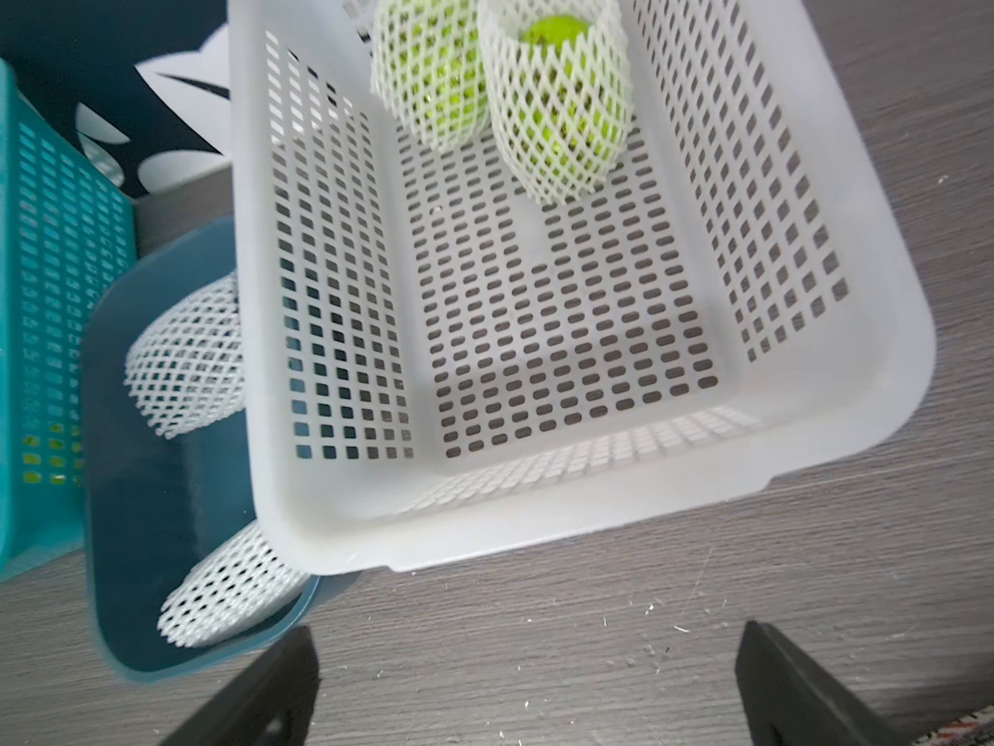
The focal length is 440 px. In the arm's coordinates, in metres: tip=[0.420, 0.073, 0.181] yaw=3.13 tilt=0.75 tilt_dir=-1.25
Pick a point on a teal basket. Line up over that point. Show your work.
Teal basket: pixel (32, 236)
Where the gripper would land: (625, 561)
Gap right in the picture ≈ -0.367 m
Gap up in the picture ≈ 0.186 m
Picture right, in the arm's axes = (cos(yaw), sin(yaw)) = (cos(3.13), sin(3.13)) = (-1.000, 0.012)
Picture up, in the arm's axes = (-sin(yaw), cos(yaw)) = (-0.012, -1.000)
Move = gap right · picture right + gap up · picture up = -0.367 · (-1.000, 0.012) + 0.186 · (-0.012, -1.000) = (0.365, -0.190) m
New position = tip + move = (0.420, 0.073) + (0.365, -0.190) = (0.785, -0.117) m
Distance to move = √(0.365² + (-0.190)²) = 0.411 m
Already lined up (within 0.02 m)? 0.411 ≥ 0.02, so no
